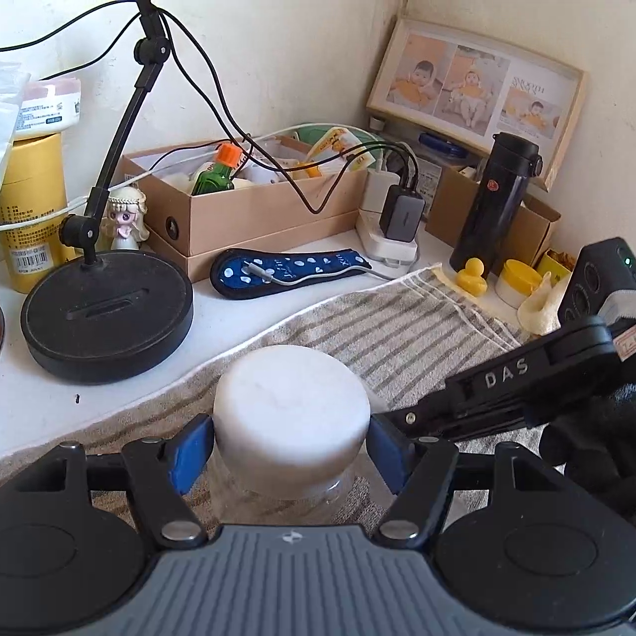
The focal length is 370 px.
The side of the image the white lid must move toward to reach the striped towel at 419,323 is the right.
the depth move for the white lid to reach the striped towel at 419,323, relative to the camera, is farther
